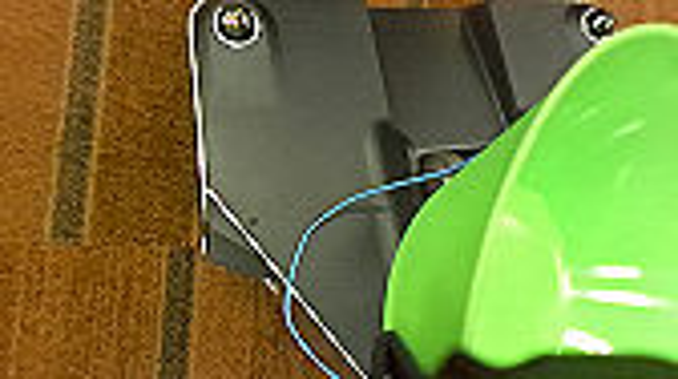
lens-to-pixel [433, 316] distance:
13 centimeters
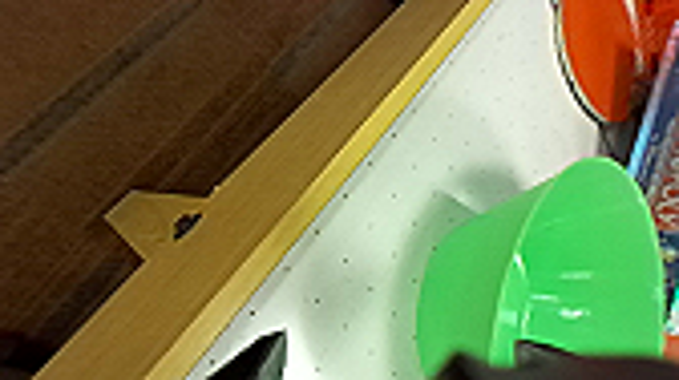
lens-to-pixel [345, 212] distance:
20 centimeters
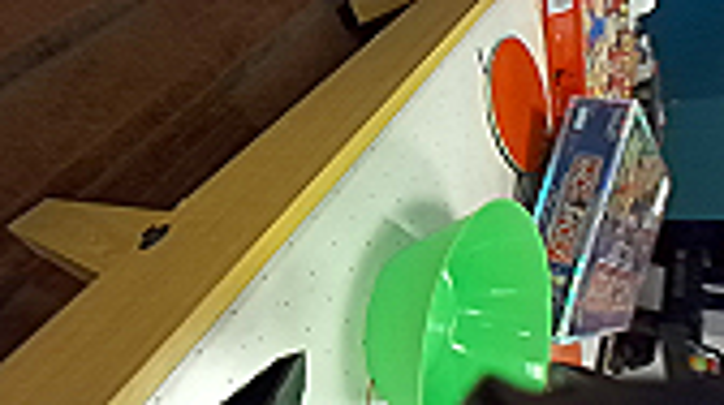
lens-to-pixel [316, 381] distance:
26 centimeters
